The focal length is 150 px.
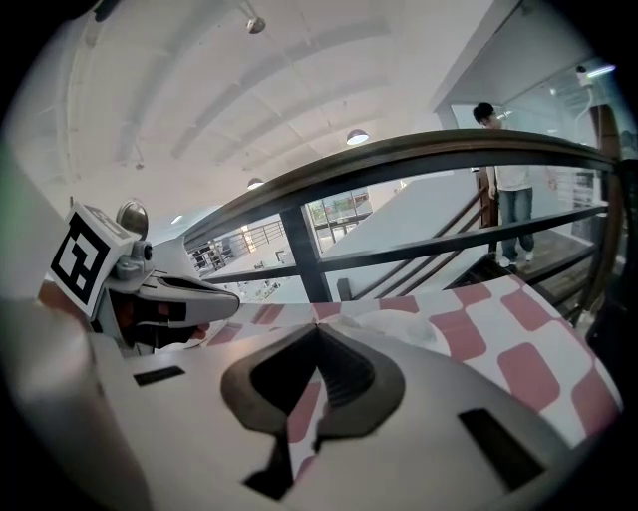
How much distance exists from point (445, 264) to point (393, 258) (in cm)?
181.0

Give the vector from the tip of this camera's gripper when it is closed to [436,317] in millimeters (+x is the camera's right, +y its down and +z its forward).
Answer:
(184, 47, 79)

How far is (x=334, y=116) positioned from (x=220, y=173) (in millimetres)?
4015

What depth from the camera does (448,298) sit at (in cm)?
20.7

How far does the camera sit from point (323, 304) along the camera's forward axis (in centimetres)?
30.8

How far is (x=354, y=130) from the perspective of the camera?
9.014 feet

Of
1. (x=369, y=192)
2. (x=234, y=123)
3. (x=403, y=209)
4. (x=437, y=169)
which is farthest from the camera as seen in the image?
(x=369, y=192)

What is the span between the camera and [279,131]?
361.8 centimetres

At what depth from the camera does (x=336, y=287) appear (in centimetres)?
212.6

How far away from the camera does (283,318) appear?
11.74 inches

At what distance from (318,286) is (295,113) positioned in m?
4.605

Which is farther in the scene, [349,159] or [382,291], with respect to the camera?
[382,291]

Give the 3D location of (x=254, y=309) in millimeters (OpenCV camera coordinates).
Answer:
(-170, 151, 360)

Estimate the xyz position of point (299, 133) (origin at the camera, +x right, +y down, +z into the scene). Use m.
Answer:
(-0.645, -3.729, 3.990)

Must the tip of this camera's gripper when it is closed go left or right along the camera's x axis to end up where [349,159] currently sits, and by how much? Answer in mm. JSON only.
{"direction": "right", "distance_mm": 63}

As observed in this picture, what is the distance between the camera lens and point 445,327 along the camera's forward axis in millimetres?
163

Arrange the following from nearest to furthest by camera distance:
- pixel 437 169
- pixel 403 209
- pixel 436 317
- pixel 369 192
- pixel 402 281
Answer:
pixel 436 317 → pixel 437 169 → pixel 403 209 → pixel 402 281 → pixel 369 192

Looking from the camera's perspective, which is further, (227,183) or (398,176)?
(227,183)

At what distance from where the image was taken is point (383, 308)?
0.244 metres

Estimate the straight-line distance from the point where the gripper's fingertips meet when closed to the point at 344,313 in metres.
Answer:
0.177

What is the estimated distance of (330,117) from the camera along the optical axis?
346.3cm

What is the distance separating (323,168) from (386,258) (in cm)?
23.8

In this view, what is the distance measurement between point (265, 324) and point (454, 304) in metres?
0.360

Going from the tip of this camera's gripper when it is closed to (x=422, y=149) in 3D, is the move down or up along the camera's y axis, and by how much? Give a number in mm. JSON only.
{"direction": "up", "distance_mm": 242}

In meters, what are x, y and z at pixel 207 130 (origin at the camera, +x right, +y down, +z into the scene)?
(-2.741, -2.974, 2.547)

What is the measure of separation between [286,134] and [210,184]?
9.242 ft
